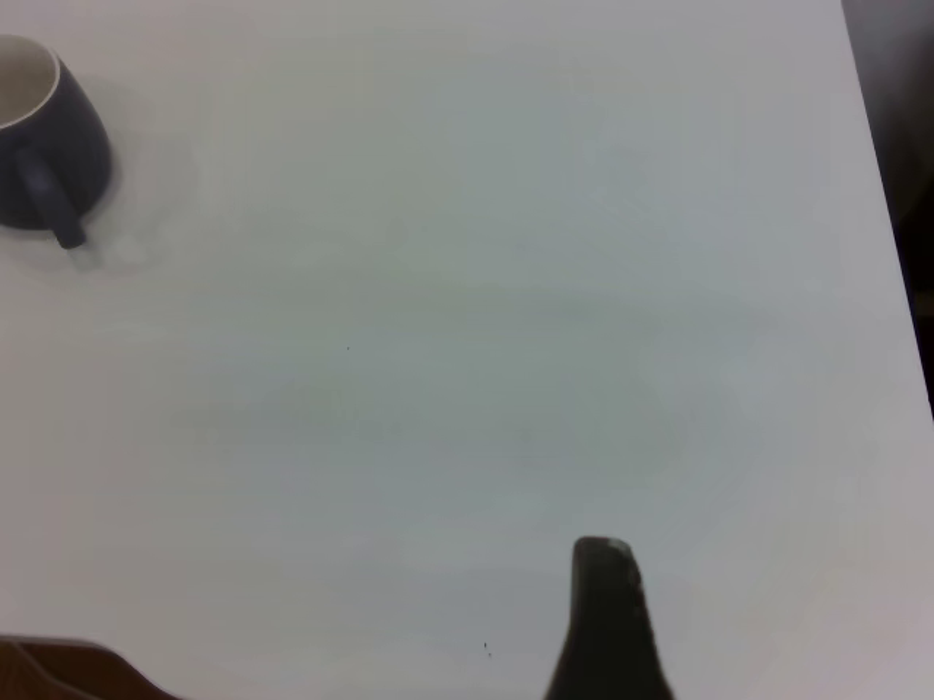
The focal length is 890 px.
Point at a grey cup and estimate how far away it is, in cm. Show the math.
Pixel: (50, 139)
Edges: (56, 56), (56, 238)
Size in pixels = 238 − 56 = 182 px
Physical size ≈ 10.5 cm
Depth = focal length × physical size ÷ size in pixels = 890 × 10.5 ÷ 182 = 51.3 cm
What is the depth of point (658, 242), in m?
0.576
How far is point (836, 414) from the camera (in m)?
0.519
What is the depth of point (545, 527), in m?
0.484
